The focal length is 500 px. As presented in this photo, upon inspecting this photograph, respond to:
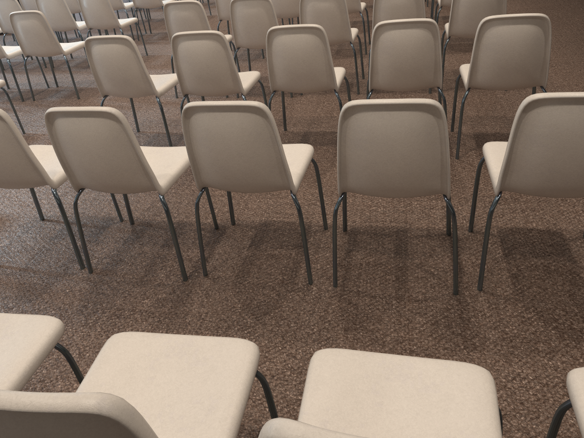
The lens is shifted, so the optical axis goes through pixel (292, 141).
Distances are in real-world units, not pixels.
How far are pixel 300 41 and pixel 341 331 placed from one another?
1.67m

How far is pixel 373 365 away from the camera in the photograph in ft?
4.13

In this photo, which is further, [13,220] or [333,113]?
[333,113]

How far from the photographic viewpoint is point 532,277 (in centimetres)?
213

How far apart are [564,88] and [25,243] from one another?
398 cm

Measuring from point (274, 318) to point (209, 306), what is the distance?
30 centimetres

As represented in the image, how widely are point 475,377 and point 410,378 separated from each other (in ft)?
0.50

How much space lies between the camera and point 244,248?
8.23 feet

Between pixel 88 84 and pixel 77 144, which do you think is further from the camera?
pixel 88 84

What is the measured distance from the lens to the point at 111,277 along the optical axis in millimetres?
2405

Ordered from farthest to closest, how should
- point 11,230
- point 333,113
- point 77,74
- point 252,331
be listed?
1. point 77,74
2. point 333,113
3. point 11,230
4. point 252,331

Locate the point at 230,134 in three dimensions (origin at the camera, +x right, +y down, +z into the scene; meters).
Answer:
(-0.23, -0.03, 1.90)

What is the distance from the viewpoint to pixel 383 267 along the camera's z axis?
7.49 feet

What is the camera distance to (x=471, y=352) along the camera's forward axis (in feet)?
5.97

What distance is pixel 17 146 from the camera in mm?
2190

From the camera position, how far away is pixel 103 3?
5.63 m

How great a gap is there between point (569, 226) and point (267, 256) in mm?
1468

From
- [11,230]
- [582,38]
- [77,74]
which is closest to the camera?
[11,230]

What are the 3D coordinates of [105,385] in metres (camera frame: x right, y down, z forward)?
(-0.48, 0.62, 1.28)

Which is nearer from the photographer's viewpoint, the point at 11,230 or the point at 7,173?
the point at 7,173

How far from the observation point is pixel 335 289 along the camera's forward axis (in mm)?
2180

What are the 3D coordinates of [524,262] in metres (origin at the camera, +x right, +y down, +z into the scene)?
(1.03, 0.54, 2.22)

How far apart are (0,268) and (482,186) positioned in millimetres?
2602
